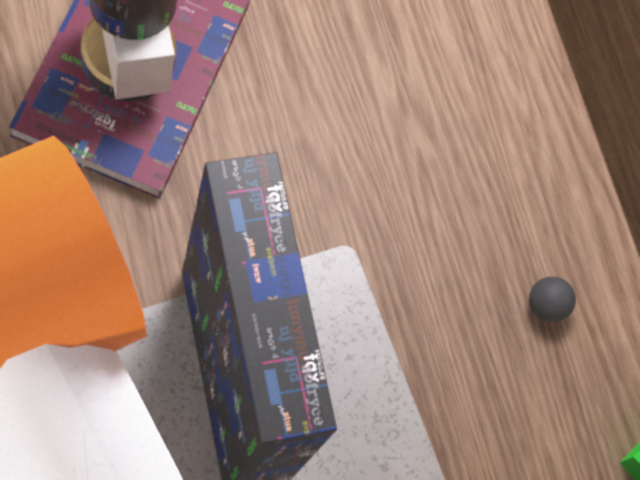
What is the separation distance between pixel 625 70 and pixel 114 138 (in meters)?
0.93

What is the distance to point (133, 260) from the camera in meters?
1.25

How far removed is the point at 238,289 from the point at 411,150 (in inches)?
15.89

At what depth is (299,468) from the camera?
1.11 meters

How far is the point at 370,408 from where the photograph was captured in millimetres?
1239

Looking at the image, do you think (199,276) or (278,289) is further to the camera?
(199,276)

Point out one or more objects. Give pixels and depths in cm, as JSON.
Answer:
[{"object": "ball", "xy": [552, 299], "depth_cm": 125.5}]

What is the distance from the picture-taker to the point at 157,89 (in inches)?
48.42

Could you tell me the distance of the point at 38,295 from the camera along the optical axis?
56.2 centimetres

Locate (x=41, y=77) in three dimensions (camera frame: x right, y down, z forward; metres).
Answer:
(-0.253, -0.148, 1.264)

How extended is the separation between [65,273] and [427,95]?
0.82 m

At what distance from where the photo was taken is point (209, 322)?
1109 millimetres

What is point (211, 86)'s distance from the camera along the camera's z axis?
4.286 feet

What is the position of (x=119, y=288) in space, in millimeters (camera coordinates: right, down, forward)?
(-83, 20, 575)

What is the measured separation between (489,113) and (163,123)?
318mm

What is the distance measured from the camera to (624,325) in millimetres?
1302

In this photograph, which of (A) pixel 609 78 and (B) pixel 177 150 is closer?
(B) pixel 177 150

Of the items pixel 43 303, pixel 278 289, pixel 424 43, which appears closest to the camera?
pixel 43 303
